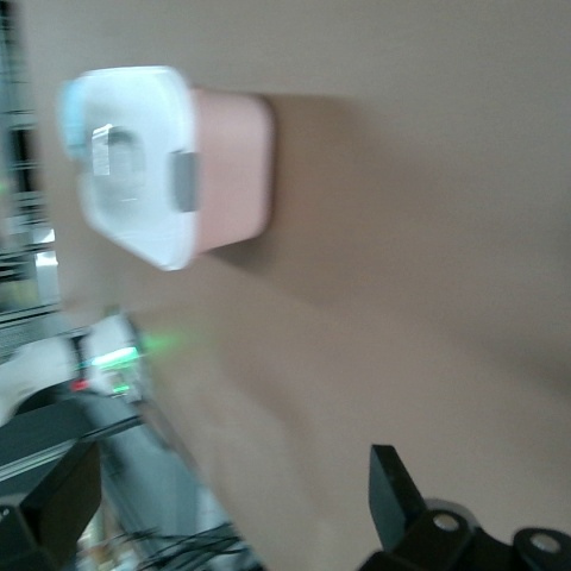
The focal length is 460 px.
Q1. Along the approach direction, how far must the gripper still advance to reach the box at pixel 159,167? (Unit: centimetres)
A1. 39.8 centimetres.

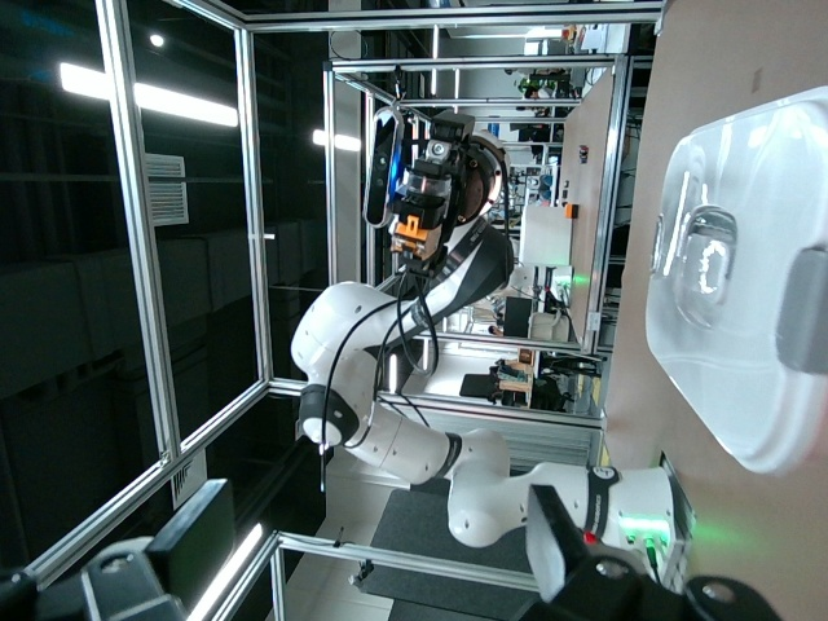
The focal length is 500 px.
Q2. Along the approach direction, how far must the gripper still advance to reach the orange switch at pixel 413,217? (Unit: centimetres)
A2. 30.6 centimetres.

